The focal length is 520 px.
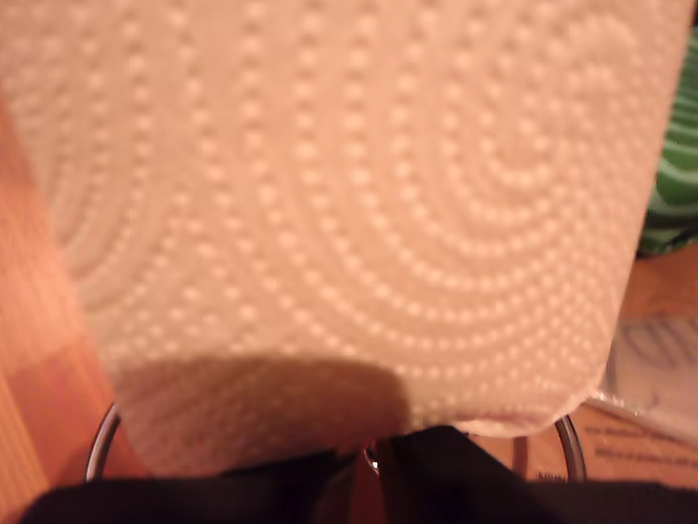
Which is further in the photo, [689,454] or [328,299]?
[689,454]

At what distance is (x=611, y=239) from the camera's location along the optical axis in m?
0.079

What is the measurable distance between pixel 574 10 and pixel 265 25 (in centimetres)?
3.4

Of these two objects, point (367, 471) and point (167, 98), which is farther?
point (367, 471)

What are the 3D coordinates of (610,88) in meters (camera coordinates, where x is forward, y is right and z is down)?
(0.065, 0.033, -0.022)

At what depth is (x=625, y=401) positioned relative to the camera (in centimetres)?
18.3

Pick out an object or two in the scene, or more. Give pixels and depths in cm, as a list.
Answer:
- roll (350, 194): 5.9 cm

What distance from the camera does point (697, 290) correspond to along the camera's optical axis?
8.39 inches

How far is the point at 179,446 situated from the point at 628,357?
17.4 cm

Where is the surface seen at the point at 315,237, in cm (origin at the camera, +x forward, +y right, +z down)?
(6.1, -0.4, -0.3)

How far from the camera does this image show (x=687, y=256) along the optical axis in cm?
22.4

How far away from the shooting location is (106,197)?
0.059 meters

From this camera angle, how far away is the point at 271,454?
8.4 centimetres

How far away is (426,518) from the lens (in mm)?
75

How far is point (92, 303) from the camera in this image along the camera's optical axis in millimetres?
66

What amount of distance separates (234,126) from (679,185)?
0.615 ft

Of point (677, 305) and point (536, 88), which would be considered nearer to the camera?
point (536, 88)
